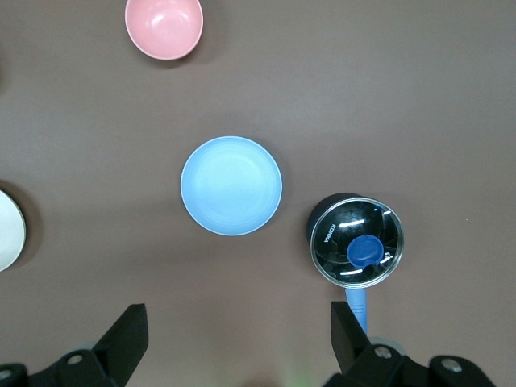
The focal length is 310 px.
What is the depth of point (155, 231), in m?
0.65
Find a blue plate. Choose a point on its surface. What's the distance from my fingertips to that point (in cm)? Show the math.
Where the fingertips would meet: pixel (239, 308), depth ~ 16.4 cm
Blue plate: pixel (231, 187), depth ~ 63.3 cm
Forward = object depth - fingertip depth = 63.3 - 16.4 = 46.9 cm
Right of the fingertips ~ -4.6 cm
Down from the fingertips ~ -7.5 cm
Total distance = sqrt(forward**2 + right**2 + down**2) = sqrt(46.9**2 + (-4.6)**2 + (-7.5)**2) = 47.7 cm
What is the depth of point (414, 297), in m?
0.67
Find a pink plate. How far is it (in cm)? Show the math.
Pixel: (164, 27)
Opposite edges: (127, 29), (201, 29)
Size in the image = 201 - 127 = 74 px
True size ~ 13.1 cm
Distance = focal length * true size / size in the image = 310 * 13.1 / 74 = 54.9 cm
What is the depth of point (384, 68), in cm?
59.6
